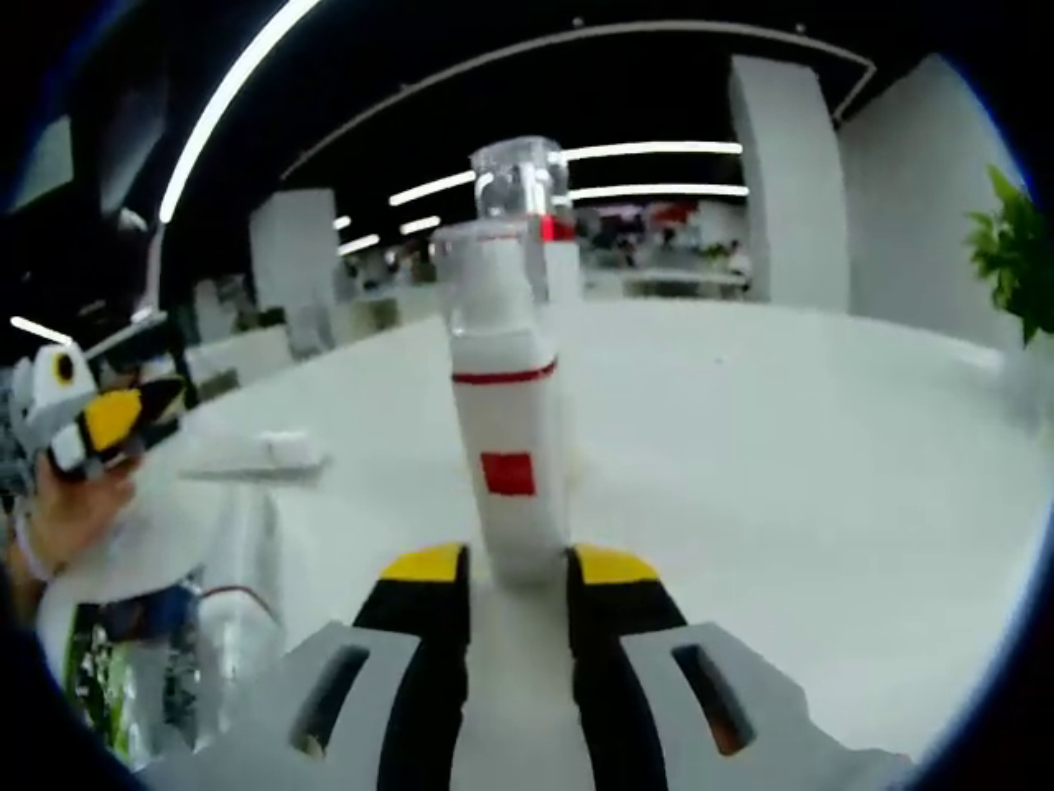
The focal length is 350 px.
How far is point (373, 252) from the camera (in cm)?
417.0
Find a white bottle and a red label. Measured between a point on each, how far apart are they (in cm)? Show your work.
White bottle: pixel (503, 355), depth ≈ 8.4 cm
Red label: pixel (506, 470), depth ≈ 9.7 cm
Difference across the image ≈ 3.1 cm
Depth difference = 9.7 − 8.4 = 1.3 cm
Distance = √(difference across the image² + depth difference²) = √(3.1² + 1.3²) = 3.4 cm
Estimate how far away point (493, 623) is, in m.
0.104
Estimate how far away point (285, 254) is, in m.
3.215
